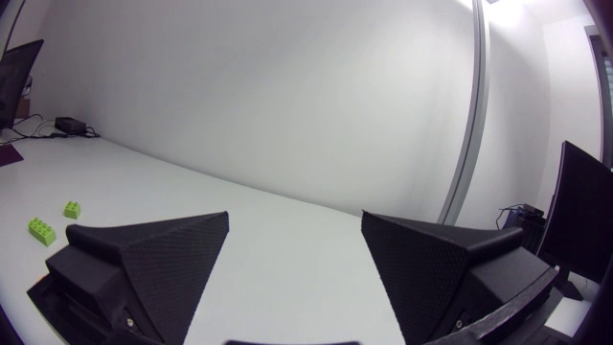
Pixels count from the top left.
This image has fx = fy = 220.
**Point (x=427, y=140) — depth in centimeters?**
79.0cm

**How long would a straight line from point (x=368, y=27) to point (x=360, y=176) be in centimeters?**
59.3cm

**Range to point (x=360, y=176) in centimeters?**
81.0cm

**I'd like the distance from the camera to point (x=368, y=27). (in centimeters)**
70.7cm

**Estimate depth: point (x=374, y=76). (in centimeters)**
74.3cm

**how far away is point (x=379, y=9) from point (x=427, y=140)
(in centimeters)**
58.3cm

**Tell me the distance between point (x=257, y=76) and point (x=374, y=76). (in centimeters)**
43.3cm

